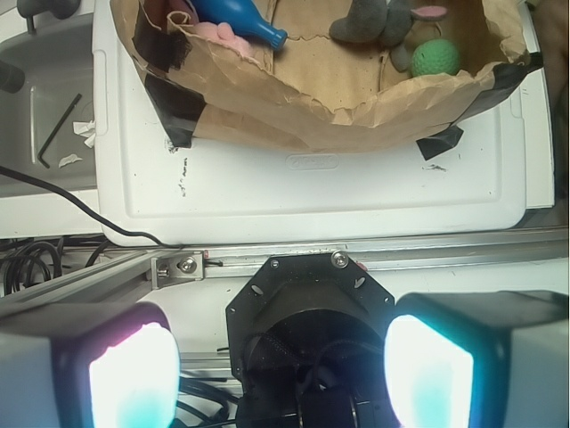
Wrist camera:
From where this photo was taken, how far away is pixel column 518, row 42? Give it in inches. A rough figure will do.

6 inches

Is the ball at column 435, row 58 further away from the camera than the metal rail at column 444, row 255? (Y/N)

N

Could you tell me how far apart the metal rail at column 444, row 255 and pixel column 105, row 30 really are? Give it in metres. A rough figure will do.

0.43 metres

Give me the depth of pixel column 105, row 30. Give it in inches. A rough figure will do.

12 inches

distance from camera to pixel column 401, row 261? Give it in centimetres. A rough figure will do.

29 centimetres

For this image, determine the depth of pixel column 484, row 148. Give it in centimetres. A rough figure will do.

28 centimetres

